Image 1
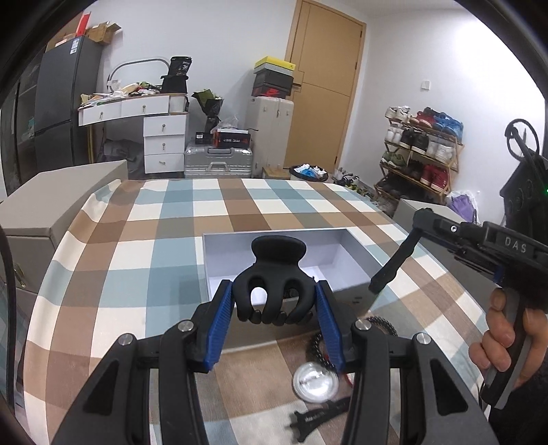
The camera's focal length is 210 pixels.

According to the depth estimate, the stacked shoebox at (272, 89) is 142.7 centimetres from the camera.
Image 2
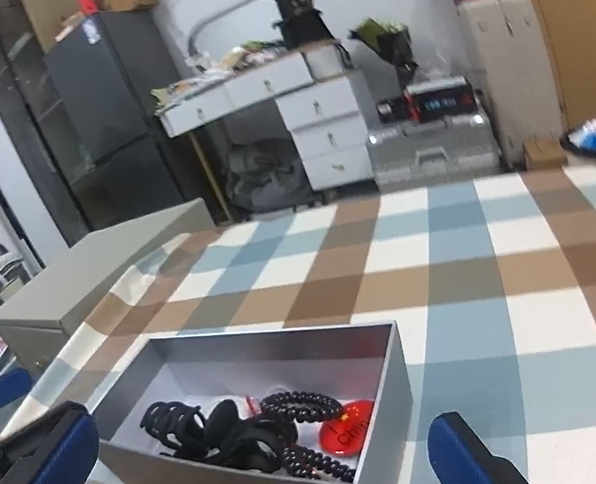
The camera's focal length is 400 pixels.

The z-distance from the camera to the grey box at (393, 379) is 18.0 centimetres.
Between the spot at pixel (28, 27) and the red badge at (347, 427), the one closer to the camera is the red badge at (347, 427).
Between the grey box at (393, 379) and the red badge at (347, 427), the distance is 5.5 centimetres.
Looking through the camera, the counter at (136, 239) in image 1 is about 27.4 centimetres away.
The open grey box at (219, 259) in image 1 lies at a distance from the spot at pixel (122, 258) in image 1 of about 14.9 centimetres.
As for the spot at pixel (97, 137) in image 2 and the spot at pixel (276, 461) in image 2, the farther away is the spot at pixel (97, 137) in image 2.
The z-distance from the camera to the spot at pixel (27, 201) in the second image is 255.5 centimetres.
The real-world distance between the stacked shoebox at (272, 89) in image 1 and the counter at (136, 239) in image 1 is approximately 166.6 centimetres.
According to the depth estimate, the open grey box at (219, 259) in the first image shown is 22.9 centimetres from the camera.
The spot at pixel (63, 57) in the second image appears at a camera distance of 178.9 centimetres.
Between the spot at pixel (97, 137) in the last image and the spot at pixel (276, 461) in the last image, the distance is 226.9 centimetres.
